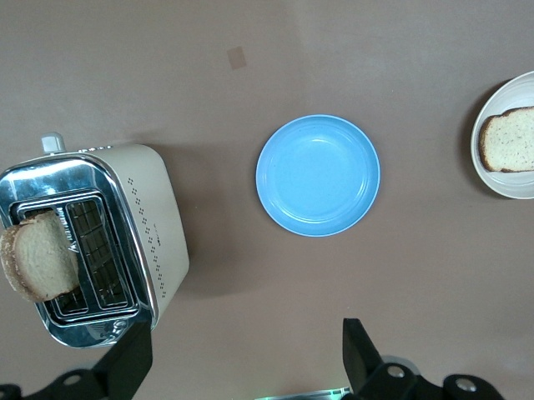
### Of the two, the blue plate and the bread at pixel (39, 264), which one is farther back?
The blue plate.

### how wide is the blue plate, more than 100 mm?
Yep.

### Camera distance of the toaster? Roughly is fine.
About 369 mm.

